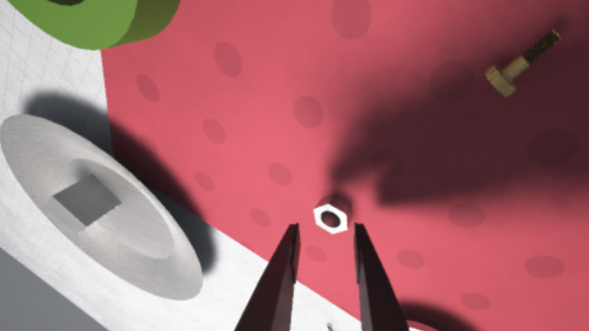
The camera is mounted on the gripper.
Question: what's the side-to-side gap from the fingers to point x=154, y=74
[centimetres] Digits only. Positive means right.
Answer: -10

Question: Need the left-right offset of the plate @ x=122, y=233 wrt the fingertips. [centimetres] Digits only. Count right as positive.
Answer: -21

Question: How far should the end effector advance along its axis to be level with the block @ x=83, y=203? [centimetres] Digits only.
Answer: 8

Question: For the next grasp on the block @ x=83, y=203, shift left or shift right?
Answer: left

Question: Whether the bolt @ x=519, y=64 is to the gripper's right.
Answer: Yes

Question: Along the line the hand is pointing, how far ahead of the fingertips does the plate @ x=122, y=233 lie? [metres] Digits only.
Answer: 0.11

